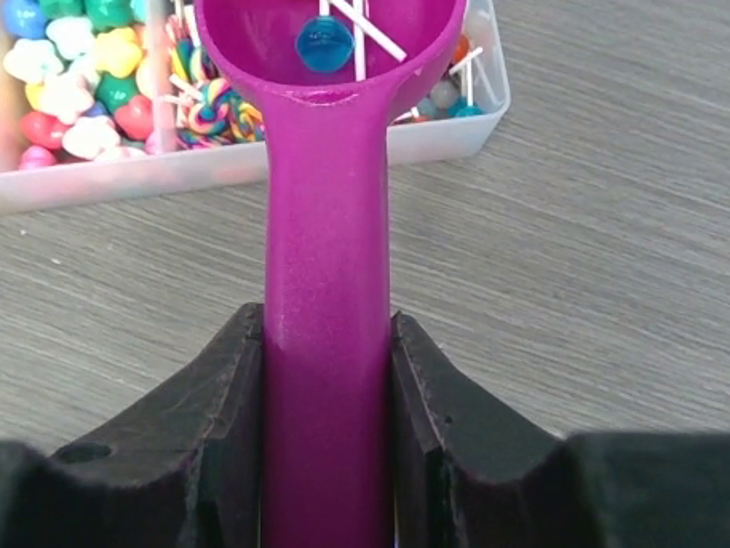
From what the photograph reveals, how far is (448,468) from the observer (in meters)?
0.066

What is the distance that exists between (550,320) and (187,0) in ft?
0.735

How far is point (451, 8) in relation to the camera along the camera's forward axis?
5.42 inches

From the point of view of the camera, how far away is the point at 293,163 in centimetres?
12.2

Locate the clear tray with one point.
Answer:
(155,178)

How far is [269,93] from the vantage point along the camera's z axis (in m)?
0.124

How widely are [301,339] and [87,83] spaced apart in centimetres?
24.6

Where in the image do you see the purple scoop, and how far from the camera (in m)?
(321, 206), 0.120 m

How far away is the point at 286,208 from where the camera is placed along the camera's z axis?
121mm

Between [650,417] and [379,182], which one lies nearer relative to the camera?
[379,182]

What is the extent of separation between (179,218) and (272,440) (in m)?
0.233

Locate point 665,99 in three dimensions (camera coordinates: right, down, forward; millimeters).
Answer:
(149, -87, 344)

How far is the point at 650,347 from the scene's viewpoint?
326 mm

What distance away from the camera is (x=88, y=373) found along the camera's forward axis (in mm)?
316

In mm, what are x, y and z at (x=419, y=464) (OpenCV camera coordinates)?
(6, 22, 81)

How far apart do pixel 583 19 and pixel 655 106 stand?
0.186 feet

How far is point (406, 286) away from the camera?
0.327 metres

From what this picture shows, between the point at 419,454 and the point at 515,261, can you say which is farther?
the point at 515,261

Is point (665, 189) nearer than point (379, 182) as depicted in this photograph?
No
